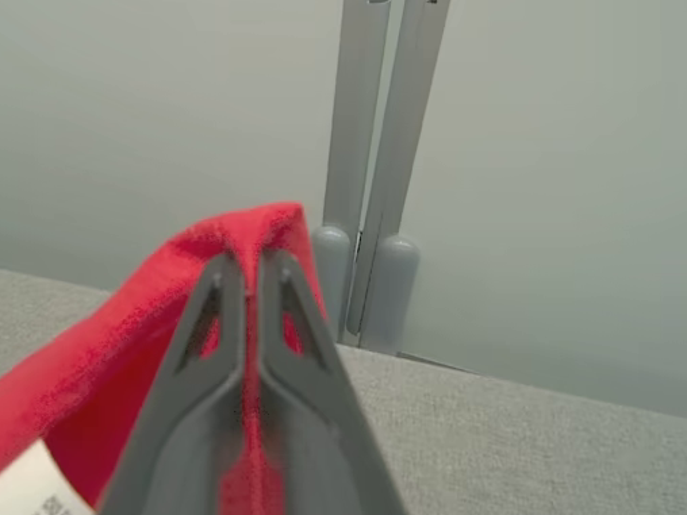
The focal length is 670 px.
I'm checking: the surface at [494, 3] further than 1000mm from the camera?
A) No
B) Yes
A

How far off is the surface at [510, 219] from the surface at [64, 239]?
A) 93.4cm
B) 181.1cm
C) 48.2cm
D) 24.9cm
C

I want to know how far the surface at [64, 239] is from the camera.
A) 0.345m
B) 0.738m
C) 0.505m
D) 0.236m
B

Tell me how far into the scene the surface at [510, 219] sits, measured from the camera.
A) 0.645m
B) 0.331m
A

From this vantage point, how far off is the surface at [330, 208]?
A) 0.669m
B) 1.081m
A

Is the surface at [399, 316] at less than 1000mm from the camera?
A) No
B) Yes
B

